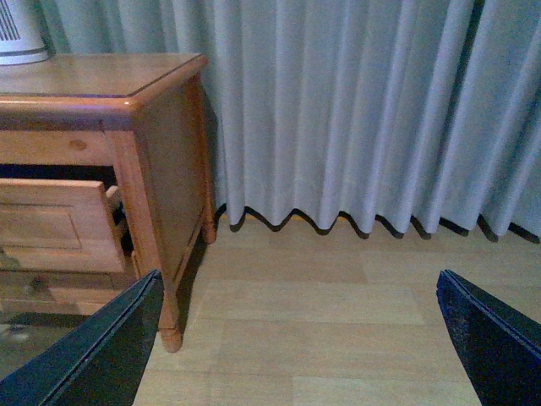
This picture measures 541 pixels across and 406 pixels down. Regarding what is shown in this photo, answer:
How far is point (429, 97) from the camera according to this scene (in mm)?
791

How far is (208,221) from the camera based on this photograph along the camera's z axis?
954 mm

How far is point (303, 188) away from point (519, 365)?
3.033ft

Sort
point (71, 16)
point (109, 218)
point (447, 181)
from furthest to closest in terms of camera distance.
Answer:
point (447, 181) → point (71, 16) → point (109, 218)

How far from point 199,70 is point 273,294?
0.543 metres

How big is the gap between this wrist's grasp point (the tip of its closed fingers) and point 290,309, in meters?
0.720

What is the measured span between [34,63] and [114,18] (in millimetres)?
213

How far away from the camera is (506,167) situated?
2.970ft

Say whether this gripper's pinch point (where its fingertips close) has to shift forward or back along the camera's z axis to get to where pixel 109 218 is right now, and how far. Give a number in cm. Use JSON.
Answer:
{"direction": "forward", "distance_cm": 38.9}

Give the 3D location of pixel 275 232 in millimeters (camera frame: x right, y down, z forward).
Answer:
(16, 78, 1045)

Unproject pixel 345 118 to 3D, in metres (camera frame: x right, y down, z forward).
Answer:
(0.189, -0.224, 0.852)

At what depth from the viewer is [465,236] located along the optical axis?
3.356 ft

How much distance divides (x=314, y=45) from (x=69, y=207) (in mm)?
616

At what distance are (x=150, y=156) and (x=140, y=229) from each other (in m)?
0.111

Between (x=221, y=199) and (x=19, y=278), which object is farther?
(x=221, y=199)

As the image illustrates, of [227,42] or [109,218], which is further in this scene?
[227,42]

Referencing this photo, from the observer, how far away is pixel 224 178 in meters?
0.979

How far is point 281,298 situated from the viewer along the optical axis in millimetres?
814

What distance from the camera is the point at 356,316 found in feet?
2.520

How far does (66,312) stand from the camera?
2.014 feet

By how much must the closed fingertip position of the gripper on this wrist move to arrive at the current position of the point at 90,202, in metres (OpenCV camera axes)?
(-0.266, -0.029, 0.381)

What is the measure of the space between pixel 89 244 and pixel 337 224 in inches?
29.47

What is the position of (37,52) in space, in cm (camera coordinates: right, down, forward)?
(-45.9, -30.5, 65.7)

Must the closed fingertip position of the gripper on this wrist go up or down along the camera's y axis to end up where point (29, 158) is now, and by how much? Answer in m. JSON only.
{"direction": "up", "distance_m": 0.088}

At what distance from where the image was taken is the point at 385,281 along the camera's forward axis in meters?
0.864

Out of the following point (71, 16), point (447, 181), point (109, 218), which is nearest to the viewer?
point (109, 218)

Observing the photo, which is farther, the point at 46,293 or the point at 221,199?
the point at 221,199
